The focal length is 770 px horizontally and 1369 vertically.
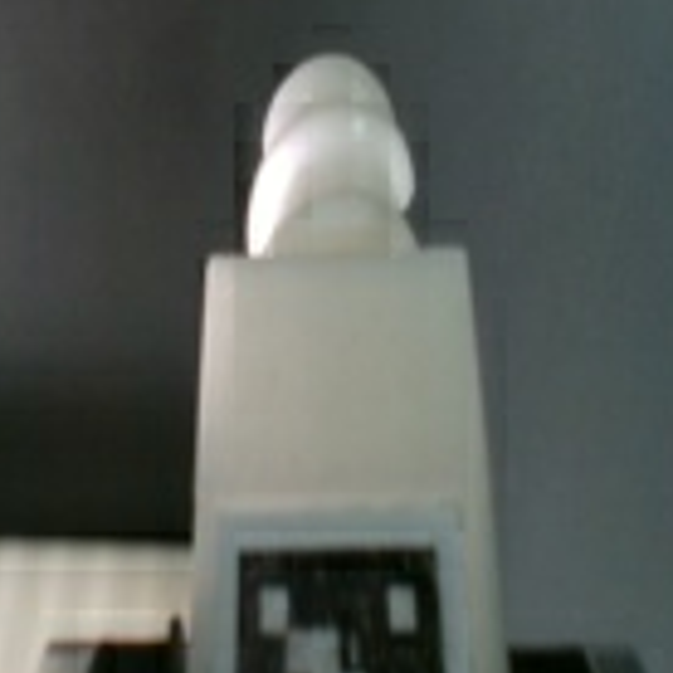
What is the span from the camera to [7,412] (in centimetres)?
16.4

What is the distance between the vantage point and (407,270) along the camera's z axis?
0.084 m

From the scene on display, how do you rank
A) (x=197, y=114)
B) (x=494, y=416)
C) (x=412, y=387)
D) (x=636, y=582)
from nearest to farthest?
1. (x=412, y=387)
2. (x=197, y=114)
3. (x=494, y=416)
4. (x=636, y=582)

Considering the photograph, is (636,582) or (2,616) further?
(636,582)

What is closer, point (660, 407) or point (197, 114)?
point (197, 114)

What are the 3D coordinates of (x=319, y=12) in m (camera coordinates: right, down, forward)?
(-0.003, -0.036, 0.151)

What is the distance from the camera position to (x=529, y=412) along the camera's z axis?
184mm

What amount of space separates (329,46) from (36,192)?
0.201 ft

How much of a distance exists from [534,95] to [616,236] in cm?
2.9

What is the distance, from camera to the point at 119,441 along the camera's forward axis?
0.556ft

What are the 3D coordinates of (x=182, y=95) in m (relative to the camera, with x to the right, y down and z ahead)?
(-0.031, -0.027, 0.151)

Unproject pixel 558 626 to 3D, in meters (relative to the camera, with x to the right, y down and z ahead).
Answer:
(0.057, 0.042, 0.205)

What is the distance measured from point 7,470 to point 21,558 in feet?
0.039

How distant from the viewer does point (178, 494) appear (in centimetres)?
17.6

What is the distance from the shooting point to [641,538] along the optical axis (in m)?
0.200

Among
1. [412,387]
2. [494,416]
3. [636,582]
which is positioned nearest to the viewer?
[412,387]

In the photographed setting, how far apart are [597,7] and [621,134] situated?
18mm

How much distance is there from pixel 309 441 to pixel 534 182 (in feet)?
0.341

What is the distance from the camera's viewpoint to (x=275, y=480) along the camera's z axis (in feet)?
0.251

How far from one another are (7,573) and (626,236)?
0.470 feet

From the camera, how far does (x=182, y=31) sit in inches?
5.81

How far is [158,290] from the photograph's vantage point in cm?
16.1
